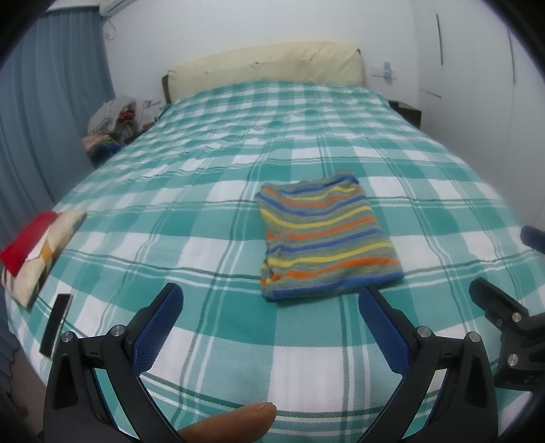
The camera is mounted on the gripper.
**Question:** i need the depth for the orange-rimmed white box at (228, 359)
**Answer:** I don't see any orange-rimmed white box in this image.

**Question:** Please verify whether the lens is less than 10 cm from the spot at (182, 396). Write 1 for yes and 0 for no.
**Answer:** 0

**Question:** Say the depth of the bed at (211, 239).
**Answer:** From the lens, the bed at (211, 239) is about 34.9 cm away.

